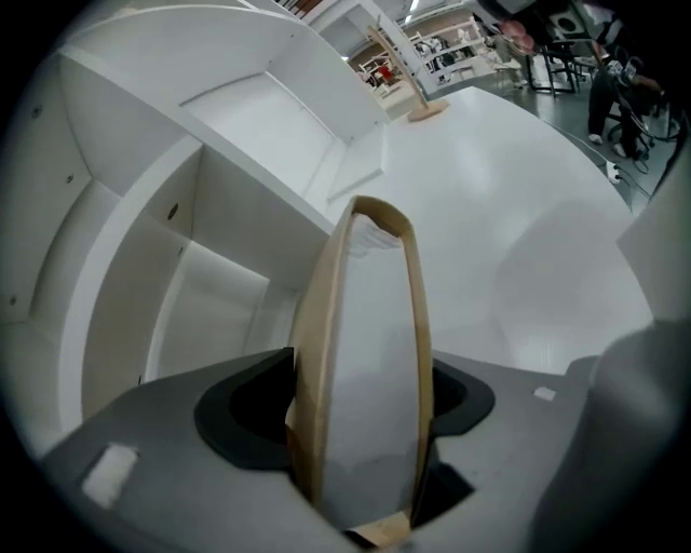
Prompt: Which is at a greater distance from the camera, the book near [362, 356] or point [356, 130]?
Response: Point [356, 130].

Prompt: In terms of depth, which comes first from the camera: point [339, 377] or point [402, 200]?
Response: Point [339, 377].

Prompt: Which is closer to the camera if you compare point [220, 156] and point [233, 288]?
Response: Point [220, 156].

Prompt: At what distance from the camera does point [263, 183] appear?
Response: Around 4.0in.

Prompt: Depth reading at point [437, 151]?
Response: Around 10.7in.

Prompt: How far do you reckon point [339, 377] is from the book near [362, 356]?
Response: Around 0.6in.

